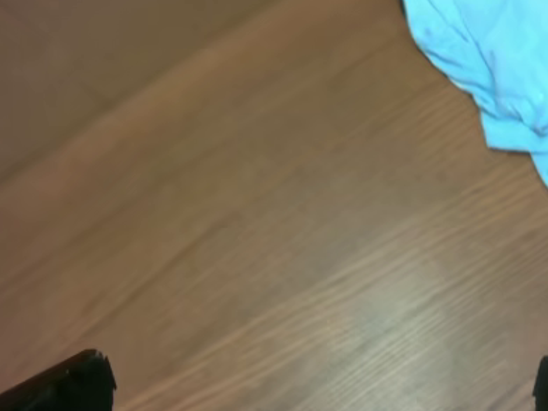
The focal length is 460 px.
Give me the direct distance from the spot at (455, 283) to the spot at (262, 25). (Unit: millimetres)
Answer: 417
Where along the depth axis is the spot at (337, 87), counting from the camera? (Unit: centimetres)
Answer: 51.8
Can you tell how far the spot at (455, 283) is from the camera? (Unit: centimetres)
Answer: 38.2
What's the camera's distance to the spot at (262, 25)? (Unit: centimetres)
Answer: 60.7
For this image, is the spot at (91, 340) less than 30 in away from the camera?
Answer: yep
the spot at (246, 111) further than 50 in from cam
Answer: nope
